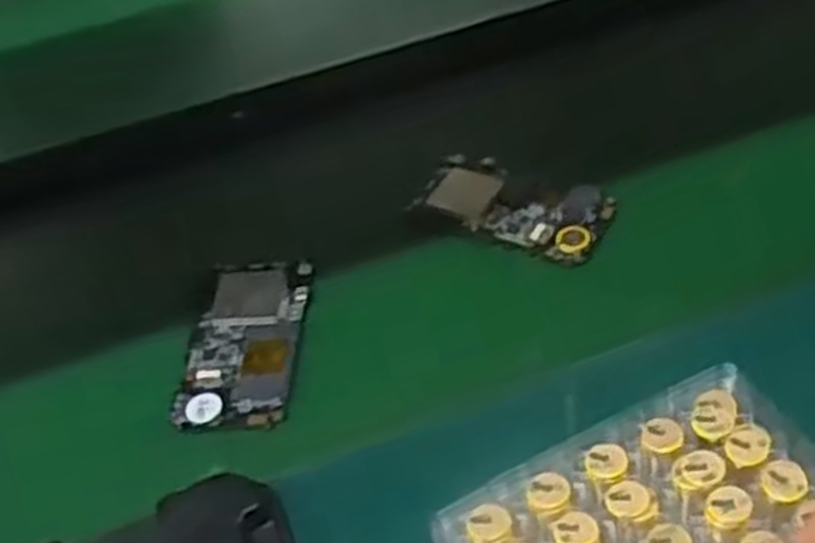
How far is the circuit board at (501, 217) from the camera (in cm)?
62.5
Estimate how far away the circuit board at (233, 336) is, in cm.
56.9
